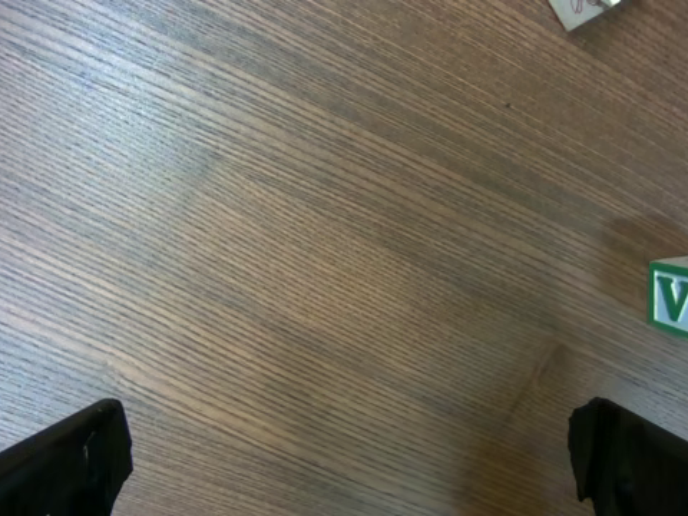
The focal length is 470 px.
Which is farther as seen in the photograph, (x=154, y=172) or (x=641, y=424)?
(x=154, y=172)

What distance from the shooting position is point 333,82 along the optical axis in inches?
7.10

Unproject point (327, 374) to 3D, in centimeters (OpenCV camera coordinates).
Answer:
(-0.7, 4.9, 19.5)

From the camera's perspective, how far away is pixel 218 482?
0.197m

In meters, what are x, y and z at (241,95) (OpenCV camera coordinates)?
(-0.039, -0.062, 0.178)

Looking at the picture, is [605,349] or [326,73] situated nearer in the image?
[326,73]

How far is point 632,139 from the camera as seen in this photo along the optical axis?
0.636ft

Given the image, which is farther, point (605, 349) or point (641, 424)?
point (605, 349)

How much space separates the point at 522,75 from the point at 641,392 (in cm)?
15.4

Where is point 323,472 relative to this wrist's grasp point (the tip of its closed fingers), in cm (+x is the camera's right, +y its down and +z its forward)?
(-1.1, 5.9, 10.6)

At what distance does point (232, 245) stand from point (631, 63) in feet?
0.594

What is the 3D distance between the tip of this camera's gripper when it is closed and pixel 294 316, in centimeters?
9.9

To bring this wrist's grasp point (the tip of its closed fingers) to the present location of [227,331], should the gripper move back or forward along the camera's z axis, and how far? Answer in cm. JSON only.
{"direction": "forward", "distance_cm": 9.4}

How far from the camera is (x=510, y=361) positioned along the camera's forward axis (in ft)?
0.663

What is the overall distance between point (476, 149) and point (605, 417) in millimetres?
127

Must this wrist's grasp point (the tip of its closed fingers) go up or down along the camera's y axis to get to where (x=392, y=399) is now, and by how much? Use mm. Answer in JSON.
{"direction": "down", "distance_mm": 27}

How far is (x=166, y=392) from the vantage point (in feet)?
0.624

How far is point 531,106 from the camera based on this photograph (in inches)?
7.41

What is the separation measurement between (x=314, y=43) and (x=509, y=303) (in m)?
0.132

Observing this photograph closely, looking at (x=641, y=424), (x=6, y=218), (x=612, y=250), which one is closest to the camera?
(x=641, y=424)

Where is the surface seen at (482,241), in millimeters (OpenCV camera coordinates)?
(58, -7, 194)

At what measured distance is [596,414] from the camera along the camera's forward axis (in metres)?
0.089

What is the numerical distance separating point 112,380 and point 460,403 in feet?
0.477

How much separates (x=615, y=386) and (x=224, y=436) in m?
0.176

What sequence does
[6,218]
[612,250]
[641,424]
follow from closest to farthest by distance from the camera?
1. [641,424]
2. [6,218]
3. [612,250]

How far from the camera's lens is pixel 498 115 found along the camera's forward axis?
0.188 metres

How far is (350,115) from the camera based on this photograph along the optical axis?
182 mm
